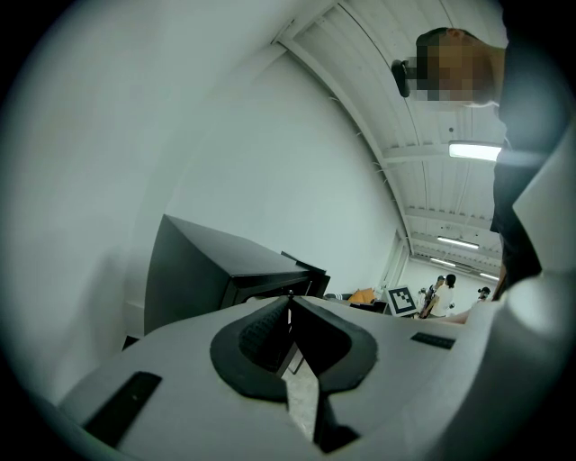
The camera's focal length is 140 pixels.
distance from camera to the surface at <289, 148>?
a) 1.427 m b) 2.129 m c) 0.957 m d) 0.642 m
c)
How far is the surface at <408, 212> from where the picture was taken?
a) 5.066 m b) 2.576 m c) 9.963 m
b)
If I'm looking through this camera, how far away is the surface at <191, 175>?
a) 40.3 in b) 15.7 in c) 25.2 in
c)
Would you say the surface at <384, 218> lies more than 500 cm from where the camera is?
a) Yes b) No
b)
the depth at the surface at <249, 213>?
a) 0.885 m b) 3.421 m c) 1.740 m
a)
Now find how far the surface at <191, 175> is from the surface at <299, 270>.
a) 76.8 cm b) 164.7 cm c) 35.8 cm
a)
